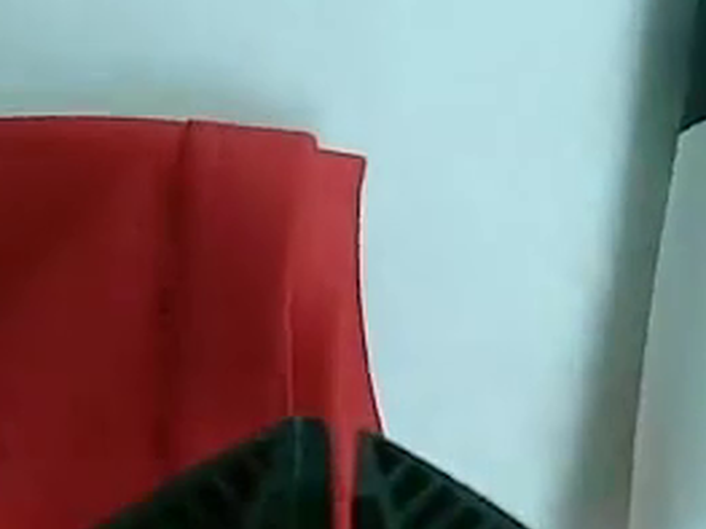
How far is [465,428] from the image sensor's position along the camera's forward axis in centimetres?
19.0

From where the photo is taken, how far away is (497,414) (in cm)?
19.0

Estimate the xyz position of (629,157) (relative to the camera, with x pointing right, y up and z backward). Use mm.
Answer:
(43, 17, -189)

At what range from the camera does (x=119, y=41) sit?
0.632 feet

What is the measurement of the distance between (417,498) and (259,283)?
5.1 centimetres

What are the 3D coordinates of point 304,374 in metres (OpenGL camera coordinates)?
(-0.007, -0.015, -0.164)

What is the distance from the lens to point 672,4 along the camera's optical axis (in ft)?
0.62

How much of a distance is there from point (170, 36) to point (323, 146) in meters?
0.03

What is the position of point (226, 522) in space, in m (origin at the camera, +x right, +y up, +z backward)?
(-0.012, -0.024, -0.114)

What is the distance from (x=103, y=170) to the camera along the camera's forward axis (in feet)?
0.55

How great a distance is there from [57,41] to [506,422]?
0.09m

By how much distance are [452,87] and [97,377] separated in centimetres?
7.1

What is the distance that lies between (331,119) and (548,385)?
0.05 metres

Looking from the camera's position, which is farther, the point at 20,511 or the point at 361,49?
the point at 361,49

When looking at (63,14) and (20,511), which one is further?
(63,14)

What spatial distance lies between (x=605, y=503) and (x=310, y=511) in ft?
0.26

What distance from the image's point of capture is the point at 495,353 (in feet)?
0.62

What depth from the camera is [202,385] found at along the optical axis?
161 mm

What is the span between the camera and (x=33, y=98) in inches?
7.60

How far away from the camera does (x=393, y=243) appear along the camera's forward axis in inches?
7.50
